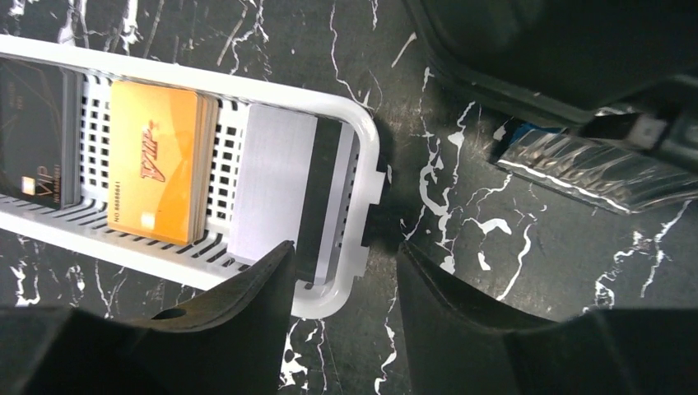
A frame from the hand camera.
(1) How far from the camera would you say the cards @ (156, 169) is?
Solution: 19.9 cm
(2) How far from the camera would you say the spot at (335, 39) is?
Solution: 19.0 cm
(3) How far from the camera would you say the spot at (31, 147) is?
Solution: 22.0 cm
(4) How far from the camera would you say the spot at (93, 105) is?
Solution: 22.5 cm
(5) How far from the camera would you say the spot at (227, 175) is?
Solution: 21.2 cm
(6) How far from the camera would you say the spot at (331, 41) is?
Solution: 19.1 cm
